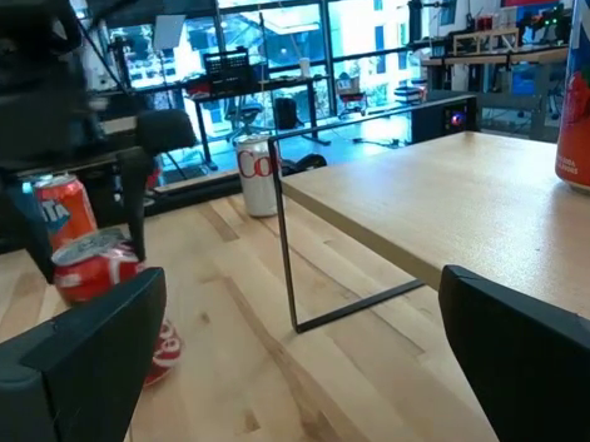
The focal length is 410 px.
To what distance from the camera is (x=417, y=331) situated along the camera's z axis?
360 mm

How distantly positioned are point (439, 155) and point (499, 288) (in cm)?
26.2

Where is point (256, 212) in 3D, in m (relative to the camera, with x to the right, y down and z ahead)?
(-0.065, -0.015, 0.662)

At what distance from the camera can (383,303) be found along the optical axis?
0.40 metres

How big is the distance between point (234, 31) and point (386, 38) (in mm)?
1588

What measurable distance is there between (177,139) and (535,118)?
11.717ft

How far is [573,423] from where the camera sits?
0.07 metres

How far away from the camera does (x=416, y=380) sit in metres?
0.32

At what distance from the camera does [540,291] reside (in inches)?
6.46

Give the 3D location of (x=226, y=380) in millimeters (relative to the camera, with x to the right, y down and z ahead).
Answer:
(-59, 135, 341)

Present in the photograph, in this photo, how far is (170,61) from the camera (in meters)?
3.70

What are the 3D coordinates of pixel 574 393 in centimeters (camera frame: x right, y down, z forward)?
(4.9, 3.0, 7.3)

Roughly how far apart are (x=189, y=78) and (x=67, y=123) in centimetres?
384.4

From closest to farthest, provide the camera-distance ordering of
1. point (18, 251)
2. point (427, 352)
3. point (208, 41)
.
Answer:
point (427, 352)
point (18, 251)
point (208, 41)

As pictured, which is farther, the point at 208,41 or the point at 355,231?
the point at 208,41

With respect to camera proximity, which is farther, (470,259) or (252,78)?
(252,78)

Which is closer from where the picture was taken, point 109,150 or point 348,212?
point 348,212

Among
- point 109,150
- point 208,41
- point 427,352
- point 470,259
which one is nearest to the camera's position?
point 470,259

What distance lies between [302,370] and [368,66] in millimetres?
4373

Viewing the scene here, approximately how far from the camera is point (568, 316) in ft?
0.27

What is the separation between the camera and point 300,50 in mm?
4050

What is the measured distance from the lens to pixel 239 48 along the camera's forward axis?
3795mm
